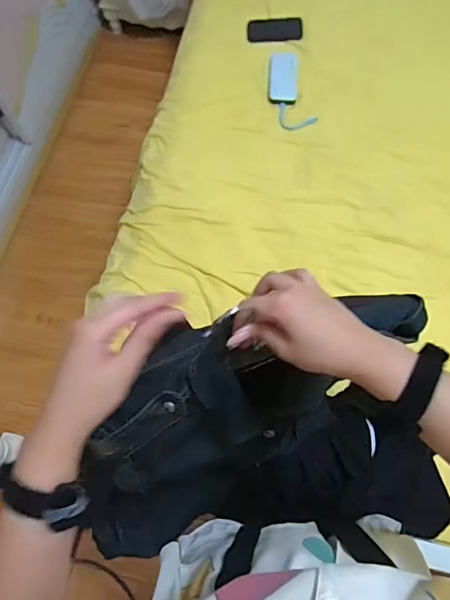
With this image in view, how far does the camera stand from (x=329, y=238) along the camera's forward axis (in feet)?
3.303

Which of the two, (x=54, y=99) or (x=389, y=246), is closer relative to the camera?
(x=389, y=246)

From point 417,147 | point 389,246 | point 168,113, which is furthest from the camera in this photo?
point 168,113

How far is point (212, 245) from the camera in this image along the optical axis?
1087mm

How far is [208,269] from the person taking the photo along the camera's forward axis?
1062 mm

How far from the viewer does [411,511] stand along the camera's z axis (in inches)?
34.55

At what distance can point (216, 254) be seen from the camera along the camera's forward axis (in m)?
1.074

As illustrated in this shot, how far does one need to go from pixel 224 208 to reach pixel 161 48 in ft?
4.358

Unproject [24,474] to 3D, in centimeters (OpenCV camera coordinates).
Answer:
(-15.1, 13.2, 34.2)

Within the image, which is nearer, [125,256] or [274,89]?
[125,256]

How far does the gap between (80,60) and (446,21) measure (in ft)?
4.961

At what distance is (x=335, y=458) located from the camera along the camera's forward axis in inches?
32.21

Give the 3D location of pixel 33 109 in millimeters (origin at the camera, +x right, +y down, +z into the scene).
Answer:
(-781, -779, 1850)

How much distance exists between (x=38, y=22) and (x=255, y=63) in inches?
39.59

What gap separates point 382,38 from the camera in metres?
1.266

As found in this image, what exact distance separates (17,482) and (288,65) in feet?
4.049

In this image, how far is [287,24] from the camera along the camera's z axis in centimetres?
132.9

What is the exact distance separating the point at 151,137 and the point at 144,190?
193 millimetres

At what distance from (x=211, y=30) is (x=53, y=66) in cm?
88.4

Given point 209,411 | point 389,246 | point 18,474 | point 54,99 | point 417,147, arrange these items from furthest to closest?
point 54,99 → point 417,147 → point 389,246 → point 209,411 → point 18,474

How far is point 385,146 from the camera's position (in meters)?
1.158

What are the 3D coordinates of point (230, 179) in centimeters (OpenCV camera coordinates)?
(1.3, -29.8, 112.2)

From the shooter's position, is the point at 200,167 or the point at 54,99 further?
the point at 54,99
